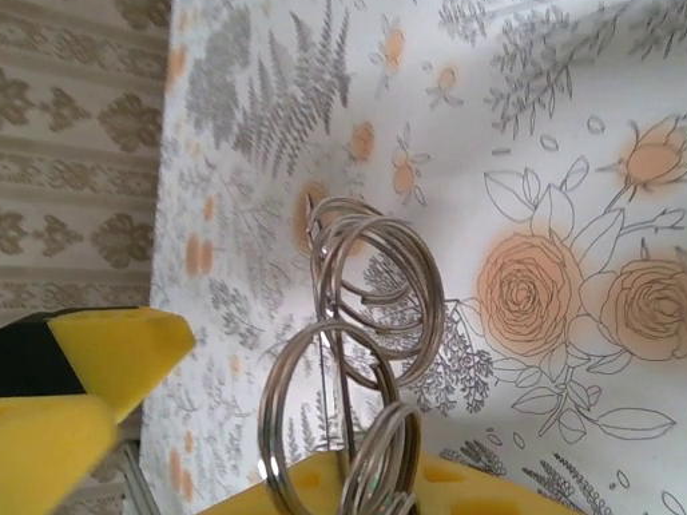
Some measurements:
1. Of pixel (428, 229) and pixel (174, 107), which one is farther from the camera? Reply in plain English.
Comparing pixel (174, 107) with pixel (428, 229), the object at greater depth is pixel (174, 107).
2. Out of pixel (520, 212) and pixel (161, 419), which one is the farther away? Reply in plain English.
Of the pair pixel (520, 212) and pixel (161, 419), the one farther out is pixel (161, 419).
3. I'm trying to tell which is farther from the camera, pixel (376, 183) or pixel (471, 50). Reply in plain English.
Of pixel (376, 183) and pixel (471, 50), the camera is farther from pixel (376, 183).
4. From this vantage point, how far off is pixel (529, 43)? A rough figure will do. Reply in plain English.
Seen from the camera, pixel (529, 43) lies at a depth of 17 centimetres.
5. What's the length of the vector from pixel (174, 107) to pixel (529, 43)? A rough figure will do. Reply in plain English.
In the real scene, pixel (174, 107) and pixel (529, 43) are separated by 45 centimetres, point to point.
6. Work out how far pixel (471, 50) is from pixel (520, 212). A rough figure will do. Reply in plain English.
Straight-line distance, pixel (471, 50) to pixel (520, 212): 7 centimetres.
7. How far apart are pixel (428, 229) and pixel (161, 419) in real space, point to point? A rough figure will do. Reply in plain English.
The actual distance between pixel (428, 229) and pixel (161, 419) is close to 44 centimetres.
